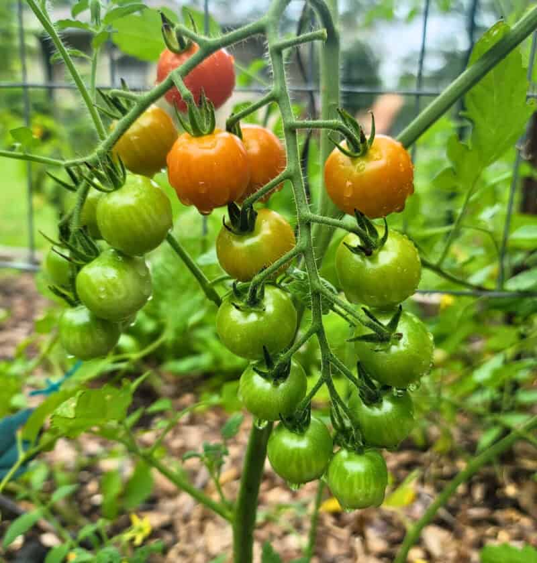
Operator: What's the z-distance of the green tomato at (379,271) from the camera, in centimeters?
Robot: Approximately 28.4cm
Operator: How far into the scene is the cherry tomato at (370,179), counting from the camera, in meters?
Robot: Approximately 0.287m
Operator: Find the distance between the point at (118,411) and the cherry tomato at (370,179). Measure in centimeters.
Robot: Approximately 16.6cm
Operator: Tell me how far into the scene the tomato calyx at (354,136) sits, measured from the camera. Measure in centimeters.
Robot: Approximately 28.5cm
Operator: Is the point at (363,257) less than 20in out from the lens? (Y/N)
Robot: Y
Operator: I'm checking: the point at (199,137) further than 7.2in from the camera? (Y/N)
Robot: Y
